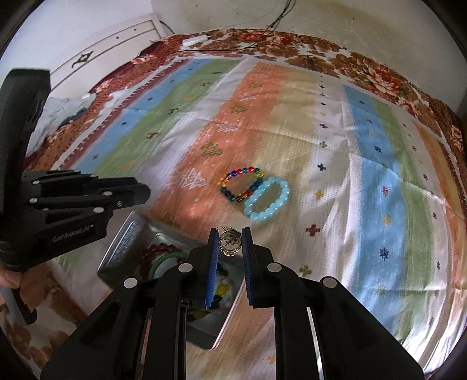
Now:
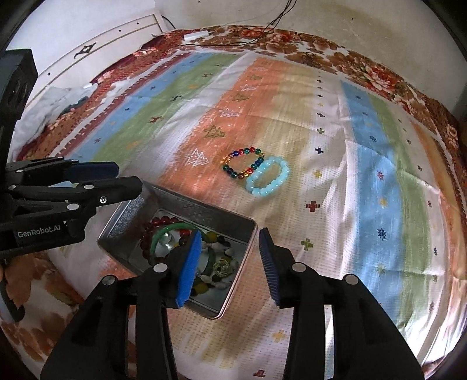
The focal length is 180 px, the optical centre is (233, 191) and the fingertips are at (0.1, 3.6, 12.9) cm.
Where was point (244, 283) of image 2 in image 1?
[241, 310]
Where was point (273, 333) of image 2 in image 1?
[267, 356]
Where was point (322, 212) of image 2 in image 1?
[323, 236]
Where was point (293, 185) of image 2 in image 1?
[292, 207]
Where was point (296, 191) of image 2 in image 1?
[296, 214]
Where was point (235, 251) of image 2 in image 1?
[232, 280]
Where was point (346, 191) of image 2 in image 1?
[348, 212]
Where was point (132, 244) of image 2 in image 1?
[131, 270]
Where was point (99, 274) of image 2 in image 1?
[102, 296]
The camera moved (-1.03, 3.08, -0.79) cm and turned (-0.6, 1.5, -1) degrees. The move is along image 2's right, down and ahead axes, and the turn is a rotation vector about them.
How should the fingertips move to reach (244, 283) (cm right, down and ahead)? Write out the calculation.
In image 1: (241, 310)
Lens distortion: too large to triangulate
Depth by eye ≈ 18.1 cm
Right of the camera ≈ 1.2 cm
Down from the camera ≈ 10.2 cm
Offset = (right, down, depth) - fingertips = (1.2, 10.2, 18.1) - (0.1, 3.6, 12.9) = (1.1, 6.6, 5.2) cm
Would the fingertips close on that exact spot? no
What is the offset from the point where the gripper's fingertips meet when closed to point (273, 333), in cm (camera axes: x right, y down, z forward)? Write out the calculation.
In image 1: (267, 356)
Lens distortion: too large to triangulate
Depth by eye ≈ 14.1 cm
Right of the camera ≈ 4.2 cm
Down from the camera ≈ 14.8 cm
Offset = (right, down, depth) - fingertips = (4.2, 14.8, 14.1) - (0.1, 3.6, 12.9) = (4.1, 11.2, 1.2) cm
Would the fingertips close on that exact spot? no
